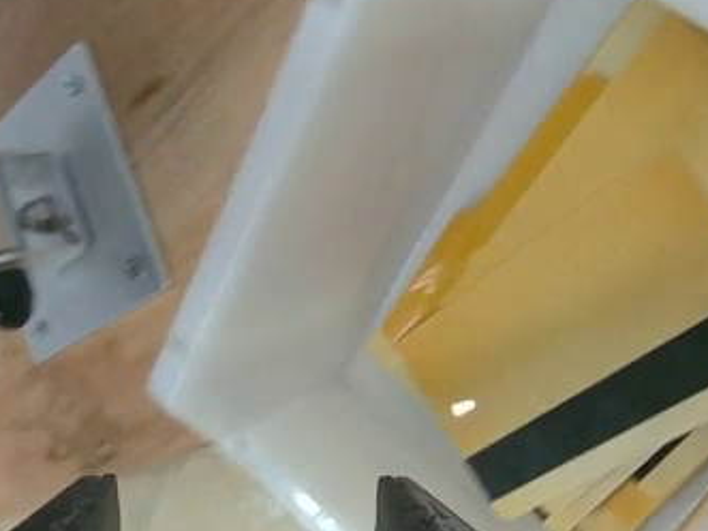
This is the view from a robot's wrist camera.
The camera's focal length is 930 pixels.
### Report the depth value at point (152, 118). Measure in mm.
~329 millimetres

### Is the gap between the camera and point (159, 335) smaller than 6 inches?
nope

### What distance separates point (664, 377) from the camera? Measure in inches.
~8.3 inches

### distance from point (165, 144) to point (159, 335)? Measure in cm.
~7.1 centimetres

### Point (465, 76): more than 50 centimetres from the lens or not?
nope

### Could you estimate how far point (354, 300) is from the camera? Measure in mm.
~253 millimetres

